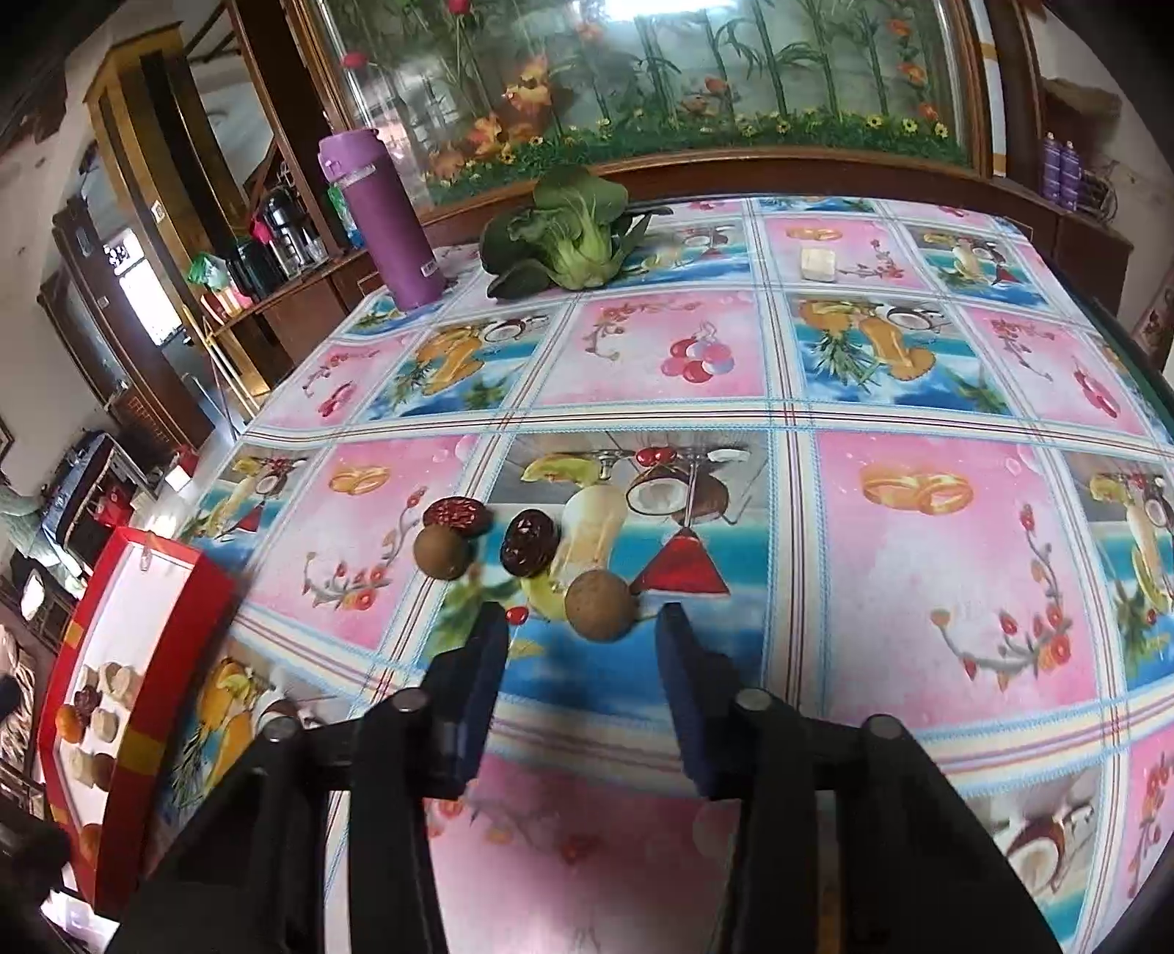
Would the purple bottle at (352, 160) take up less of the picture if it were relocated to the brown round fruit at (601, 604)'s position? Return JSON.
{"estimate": "no"}
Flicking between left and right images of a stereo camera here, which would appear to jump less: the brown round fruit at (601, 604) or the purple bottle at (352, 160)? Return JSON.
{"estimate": "the purple bottle"}
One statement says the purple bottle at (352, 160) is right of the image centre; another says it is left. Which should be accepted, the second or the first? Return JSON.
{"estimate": "the second"}
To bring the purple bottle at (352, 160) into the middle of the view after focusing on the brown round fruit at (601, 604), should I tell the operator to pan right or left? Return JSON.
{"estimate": "left"}
